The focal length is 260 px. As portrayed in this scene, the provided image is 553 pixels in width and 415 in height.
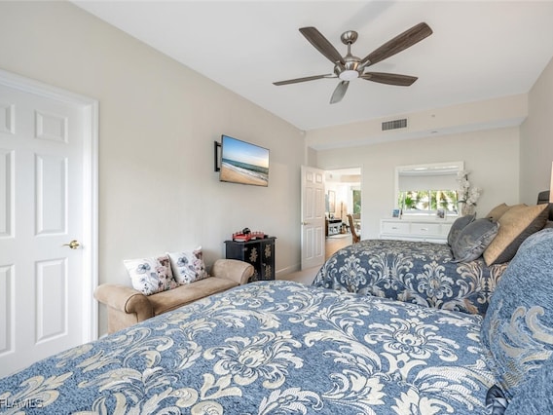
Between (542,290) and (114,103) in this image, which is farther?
(114,103)

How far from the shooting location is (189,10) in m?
2.25

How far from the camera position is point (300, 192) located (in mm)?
5215

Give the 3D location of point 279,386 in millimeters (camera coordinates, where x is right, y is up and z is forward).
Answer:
(10, -450, 657)

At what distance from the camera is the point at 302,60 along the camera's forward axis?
2901 mm

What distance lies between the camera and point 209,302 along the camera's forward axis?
1294 mm

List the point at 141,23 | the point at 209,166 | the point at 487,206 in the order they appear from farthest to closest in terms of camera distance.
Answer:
the point at 487,206
the point at 209,166
the point at 141,23

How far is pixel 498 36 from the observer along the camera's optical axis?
2.41 meters

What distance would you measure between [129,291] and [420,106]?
15.0 feet

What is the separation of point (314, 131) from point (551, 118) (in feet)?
11.3

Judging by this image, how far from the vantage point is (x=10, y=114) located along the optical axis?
1.96 meters

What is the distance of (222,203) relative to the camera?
3587 mm

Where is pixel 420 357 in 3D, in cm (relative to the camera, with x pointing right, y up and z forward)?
(43, -44, 75)

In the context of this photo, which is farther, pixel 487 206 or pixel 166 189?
pixel 487 206

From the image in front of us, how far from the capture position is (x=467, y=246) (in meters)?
2.10

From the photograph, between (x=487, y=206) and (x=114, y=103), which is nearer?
(x=114, y=103)

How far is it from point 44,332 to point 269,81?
133 inches

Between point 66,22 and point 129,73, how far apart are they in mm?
528

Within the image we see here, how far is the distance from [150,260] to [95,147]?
112 cm

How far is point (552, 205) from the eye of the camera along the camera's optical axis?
2226 millimetres

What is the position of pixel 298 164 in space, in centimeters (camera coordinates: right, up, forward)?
(45, 87, 524)

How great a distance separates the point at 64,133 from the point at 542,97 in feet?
16.4

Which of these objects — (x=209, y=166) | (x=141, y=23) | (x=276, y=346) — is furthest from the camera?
(x=209, y=166)
